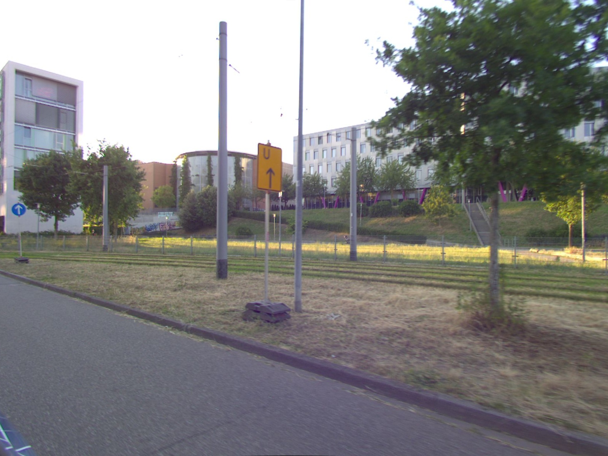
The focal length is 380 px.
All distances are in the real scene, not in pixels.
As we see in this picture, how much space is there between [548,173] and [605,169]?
102 centimetres

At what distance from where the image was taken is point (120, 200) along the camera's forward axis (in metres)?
34.6

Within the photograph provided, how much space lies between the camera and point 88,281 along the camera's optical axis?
36.4ft

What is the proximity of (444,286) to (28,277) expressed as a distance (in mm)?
13600

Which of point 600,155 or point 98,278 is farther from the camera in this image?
point 98,278

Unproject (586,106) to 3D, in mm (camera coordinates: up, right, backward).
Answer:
(1447, 3464, -4754)

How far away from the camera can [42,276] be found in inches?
514

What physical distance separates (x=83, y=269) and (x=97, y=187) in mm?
20498

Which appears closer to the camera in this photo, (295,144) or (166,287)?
(295,144)

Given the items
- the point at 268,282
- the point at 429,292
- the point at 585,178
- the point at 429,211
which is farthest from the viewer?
the point at 429,211

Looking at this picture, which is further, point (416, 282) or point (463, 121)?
point (416, 282)

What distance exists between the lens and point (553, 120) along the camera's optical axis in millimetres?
4254

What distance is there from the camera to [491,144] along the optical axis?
611cm

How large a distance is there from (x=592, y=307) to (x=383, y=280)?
4.71 metres

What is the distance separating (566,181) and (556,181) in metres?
0.13

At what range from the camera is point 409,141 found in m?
5.45

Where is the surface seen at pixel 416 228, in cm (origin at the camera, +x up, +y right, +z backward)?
(-11, 1664, -5654)

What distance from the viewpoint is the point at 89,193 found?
3232 cm

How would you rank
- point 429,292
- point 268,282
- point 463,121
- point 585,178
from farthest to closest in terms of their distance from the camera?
point 268,282
point 429,292
point 585,178
point 463,121

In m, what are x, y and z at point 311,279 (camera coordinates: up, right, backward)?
(-1.44, 0.21, -11.02)

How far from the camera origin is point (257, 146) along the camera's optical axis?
5.94 m

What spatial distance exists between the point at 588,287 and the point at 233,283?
861 cm

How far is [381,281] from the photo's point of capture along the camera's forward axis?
412 inches
